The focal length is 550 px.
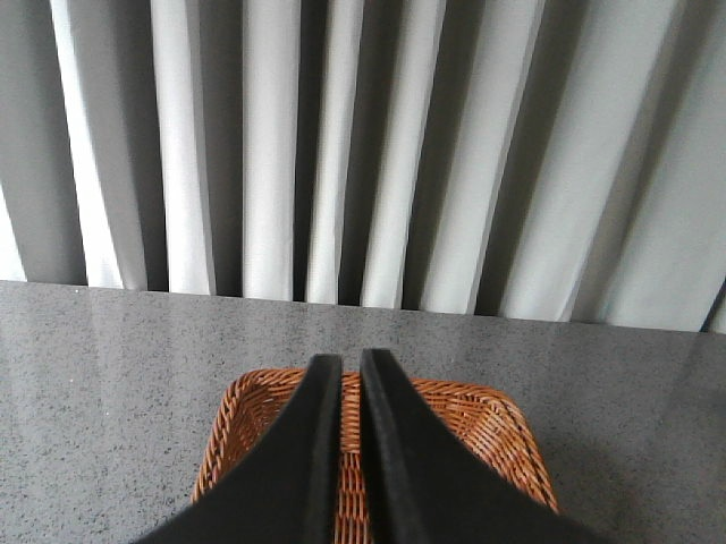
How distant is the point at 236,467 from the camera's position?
71 millimetres

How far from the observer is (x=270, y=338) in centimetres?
62.1

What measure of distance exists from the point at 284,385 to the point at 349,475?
0.292ft

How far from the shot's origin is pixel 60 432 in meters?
0.477

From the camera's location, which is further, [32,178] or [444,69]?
[32,178]

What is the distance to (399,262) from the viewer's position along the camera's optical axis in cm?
67.3

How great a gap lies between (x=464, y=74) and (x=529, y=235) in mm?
216

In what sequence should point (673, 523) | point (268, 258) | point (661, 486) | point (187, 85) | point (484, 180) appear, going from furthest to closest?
point (268, 258), point (484, 180), point (187, 85), point (661, 486), point (673, 523)

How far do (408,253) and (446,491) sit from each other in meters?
0.629

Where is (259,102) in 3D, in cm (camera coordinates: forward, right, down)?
(58.5, -10.9, -15.2)

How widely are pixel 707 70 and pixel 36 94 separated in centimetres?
70.2

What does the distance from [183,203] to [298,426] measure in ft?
1.925

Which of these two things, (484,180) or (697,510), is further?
(484,180)

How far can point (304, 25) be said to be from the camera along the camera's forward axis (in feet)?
1.855

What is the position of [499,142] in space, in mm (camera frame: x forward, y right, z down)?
(586, 143, -110)

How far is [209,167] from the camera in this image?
0.620 metres

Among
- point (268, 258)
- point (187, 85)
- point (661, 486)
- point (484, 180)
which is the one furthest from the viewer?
point (268, 258)

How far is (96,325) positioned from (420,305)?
1.247 feet

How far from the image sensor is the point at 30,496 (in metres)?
0.421

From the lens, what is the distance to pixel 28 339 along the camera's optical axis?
57.9 cm

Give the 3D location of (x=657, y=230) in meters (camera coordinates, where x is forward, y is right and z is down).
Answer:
(0.668, 0.350, -0.019)

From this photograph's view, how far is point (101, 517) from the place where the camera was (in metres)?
0.413

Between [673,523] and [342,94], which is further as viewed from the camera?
[342,94]
